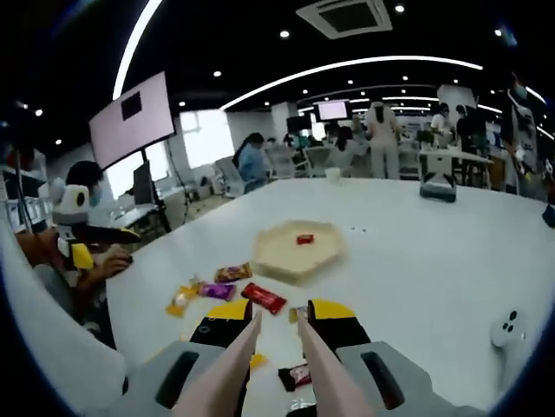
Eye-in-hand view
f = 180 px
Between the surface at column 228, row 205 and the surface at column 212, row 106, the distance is 5.3 m.
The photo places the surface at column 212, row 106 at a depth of 4.7 m.
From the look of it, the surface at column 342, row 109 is 2.4 m from the camera.
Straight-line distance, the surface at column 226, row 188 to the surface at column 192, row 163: 3.0 m.
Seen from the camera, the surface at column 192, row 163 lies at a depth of 4.5 m.
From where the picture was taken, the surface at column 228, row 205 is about 0.9 m away.
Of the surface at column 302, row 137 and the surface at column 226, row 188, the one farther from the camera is the surface at column 302, row 137.
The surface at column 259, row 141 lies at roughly 2.1 m from the camera.
